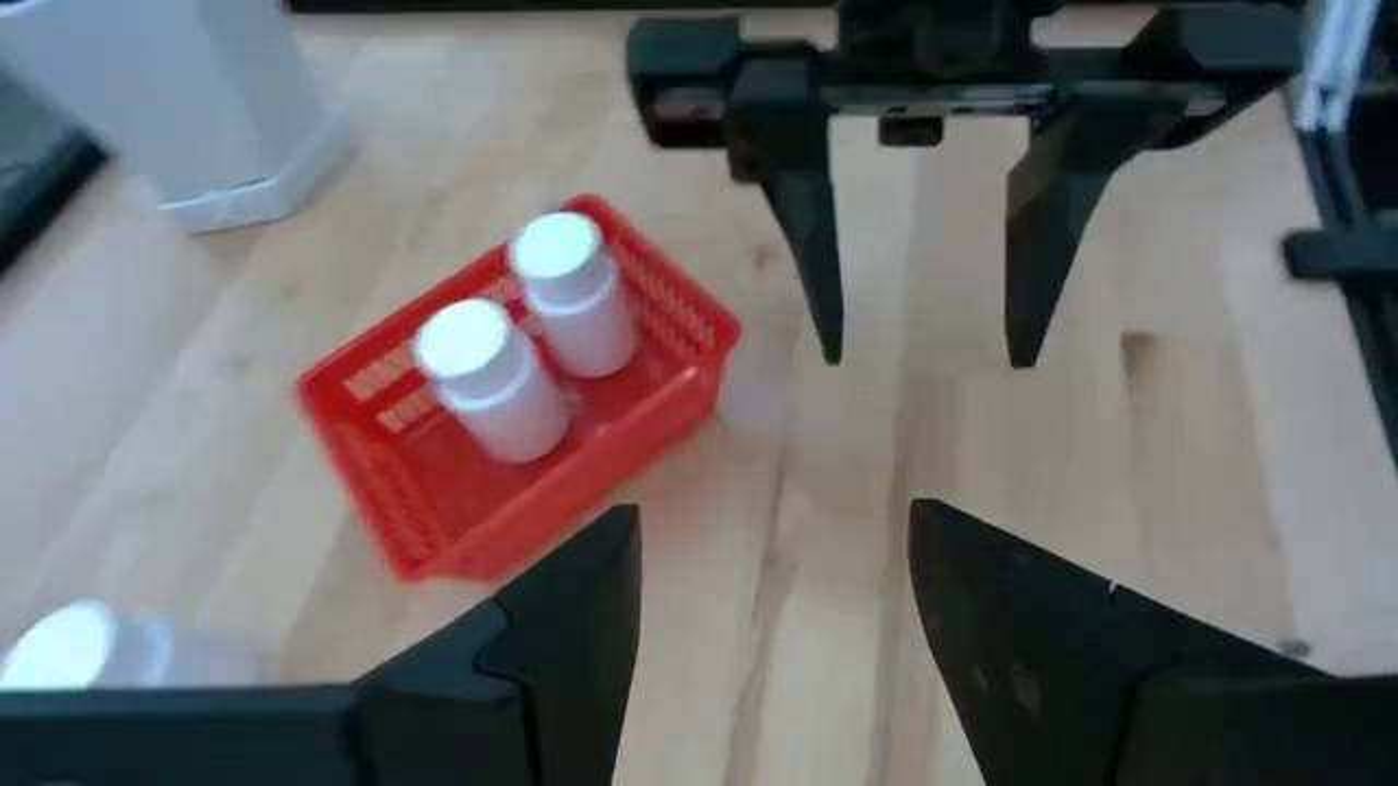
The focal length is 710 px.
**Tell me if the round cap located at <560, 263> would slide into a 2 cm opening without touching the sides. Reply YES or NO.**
NO.

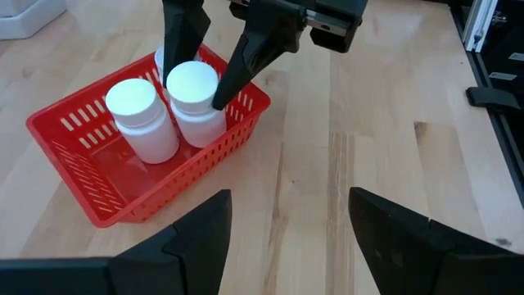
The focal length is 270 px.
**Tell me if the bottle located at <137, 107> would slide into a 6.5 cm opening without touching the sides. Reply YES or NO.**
YES.

